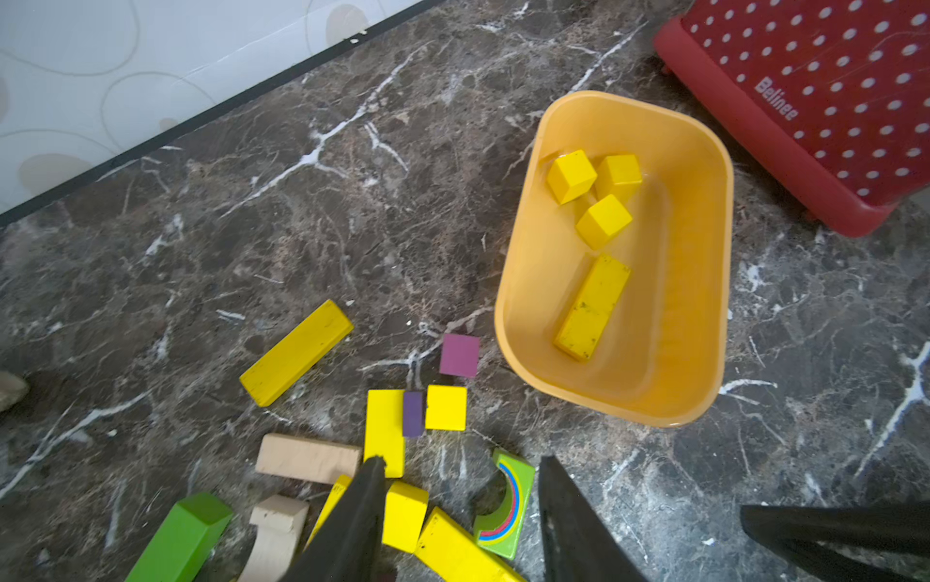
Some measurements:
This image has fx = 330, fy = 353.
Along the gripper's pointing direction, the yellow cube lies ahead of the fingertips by seven centimetres.
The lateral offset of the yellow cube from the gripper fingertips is four centimetres left.
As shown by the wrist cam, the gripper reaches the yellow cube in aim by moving down.
